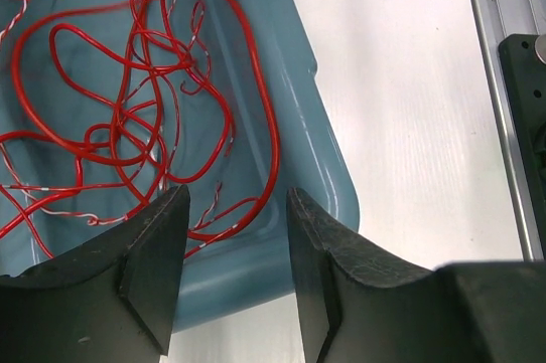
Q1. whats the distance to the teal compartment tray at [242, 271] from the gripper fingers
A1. Approximately 1.1 in

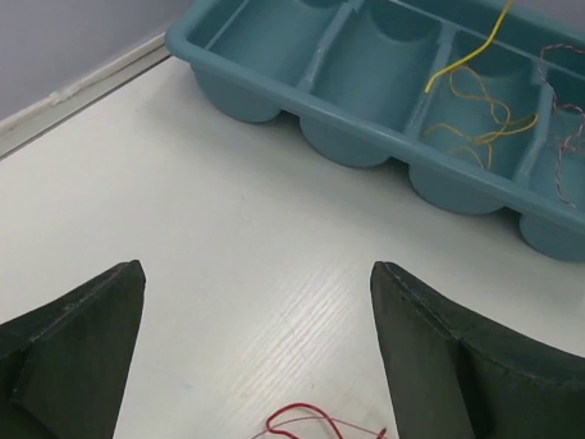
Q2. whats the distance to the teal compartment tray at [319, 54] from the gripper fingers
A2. Approximately 16.8 in

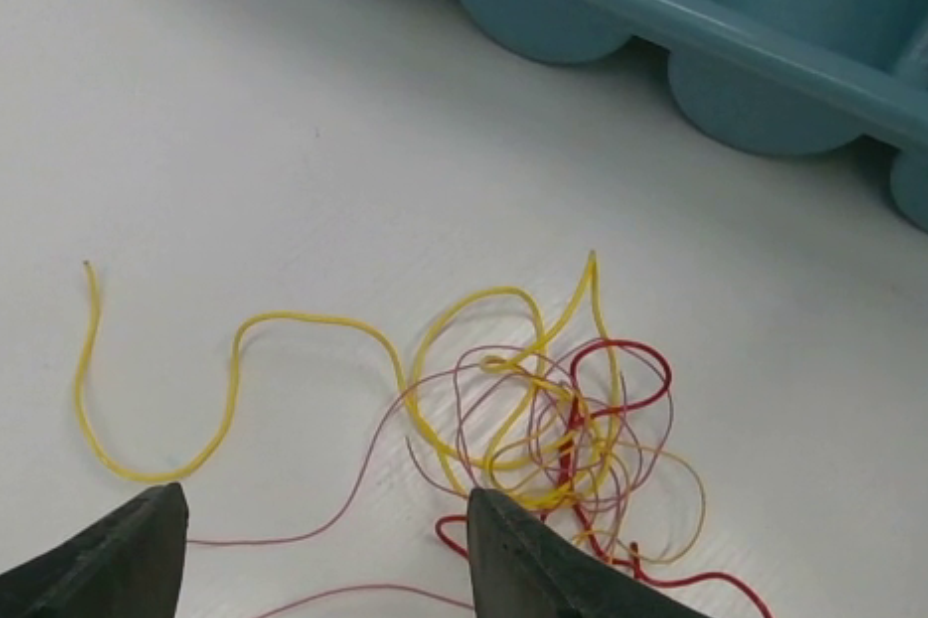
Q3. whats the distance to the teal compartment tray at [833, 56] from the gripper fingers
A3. Approximately 12.6 in

